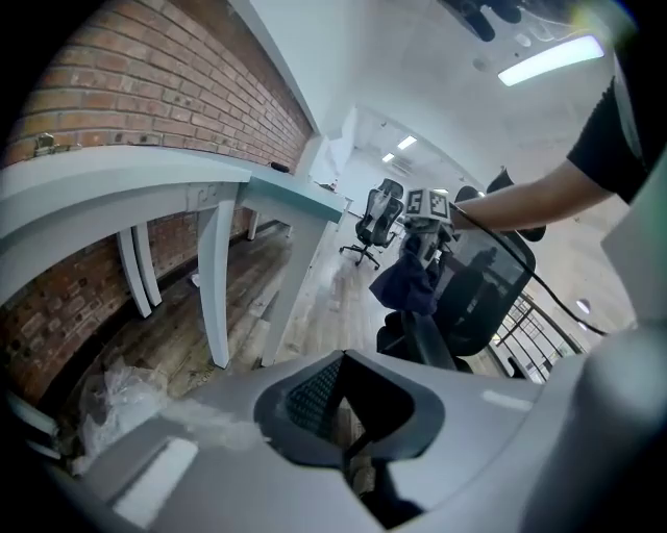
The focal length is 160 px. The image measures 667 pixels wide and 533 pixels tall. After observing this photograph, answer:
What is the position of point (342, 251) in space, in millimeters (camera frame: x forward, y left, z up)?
(2438, -38, 334)

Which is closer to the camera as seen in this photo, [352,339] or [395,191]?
[352,339]

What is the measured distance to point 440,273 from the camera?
453 millimetres

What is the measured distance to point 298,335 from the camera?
2.926ft

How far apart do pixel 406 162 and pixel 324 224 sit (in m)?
5.542

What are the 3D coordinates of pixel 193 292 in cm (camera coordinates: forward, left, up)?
(74.9, 88.8, -11.6)

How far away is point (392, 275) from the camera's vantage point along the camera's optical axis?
0.333m

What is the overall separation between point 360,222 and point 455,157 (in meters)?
1.897

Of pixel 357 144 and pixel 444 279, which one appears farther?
pixel 357 144

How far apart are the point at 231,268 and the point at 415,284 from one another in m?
1.261

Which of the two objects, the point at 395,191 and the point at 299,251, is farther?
the point at 395,191

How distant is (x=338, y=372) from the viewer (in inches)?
3.77

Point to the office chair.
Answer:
(490, 286)

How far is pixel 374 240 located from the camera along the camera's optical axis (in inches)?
82.75

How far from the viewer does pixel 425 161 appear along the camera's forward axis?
12.749ft

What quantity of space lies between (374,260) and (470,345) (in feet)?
6.550

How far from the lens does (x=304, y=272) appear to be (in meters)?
0.388

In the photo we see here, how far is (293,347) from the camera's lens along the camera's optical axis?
81.0cm
